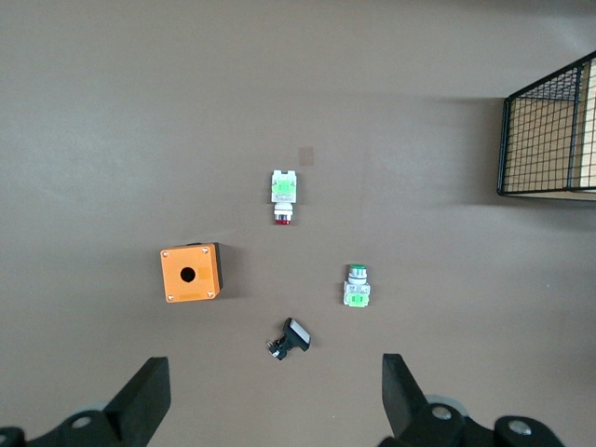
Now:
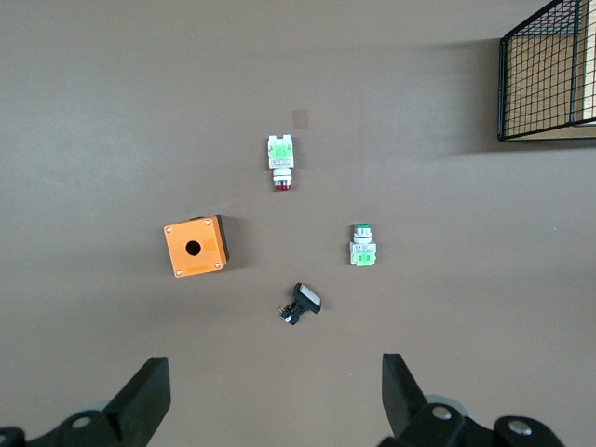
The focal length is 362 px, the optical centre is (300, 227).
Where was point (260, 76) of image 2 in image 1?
[271, 112]
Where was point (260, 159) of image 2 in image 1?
[263, 192]
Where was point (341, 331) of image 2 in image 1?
[328, 370]
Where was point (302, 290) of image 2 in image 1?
[292, 325]
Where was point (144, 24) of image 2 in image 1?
[164, 53]
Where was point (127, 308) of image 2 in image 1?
[113, 328]
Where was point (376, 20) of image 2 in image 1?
[388, 69]
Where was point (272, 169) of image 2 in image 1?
[274, 203]
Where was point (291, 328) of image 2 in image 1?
[277, 363]
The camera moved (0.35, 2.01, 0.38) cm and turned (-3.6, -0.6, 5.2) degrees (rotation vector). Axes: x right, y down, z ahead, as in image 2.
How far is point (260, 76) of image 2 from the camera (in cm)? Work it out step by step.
Same point in image 1: (271, 112)
Lens distortion: small
With the camera's turn undone = (271, 112) rotated by (3.6, 0.6, -5.2) degrees = (263, 90)
Disparity in y = 90 − 76 = 14 px
Pixels from centre = 90 − 227 = -137 px
Depth = (focal length × move down − pixels from centre × move ahead) / disparity = (362 × 2.01 − (-137) × 0.38) / 14 = (727.62 − (-52.06)) / 14 = 779.68 / 14 = 55.7 cm
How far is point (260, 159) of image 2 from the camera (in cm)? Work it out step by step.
Same point in image 1: (263, 192)
Lens distortion: small
With the camera's turn undone = (263, 192) rotated by (3.6, 0.6, -5.2) degrees = (262, 172)
Disparity in y = 172 − 159 = 13 px
Pixels from centre = 172 − 227 = -55 px
Depth = (focal length × move down − pixels from centre × move ahead) / disparity = (362 × 2.01 − (-55) × 0.38) / 13 = (727.62 − (-20.9)) / 13 = 748.52 / 13 = 57.6 cm
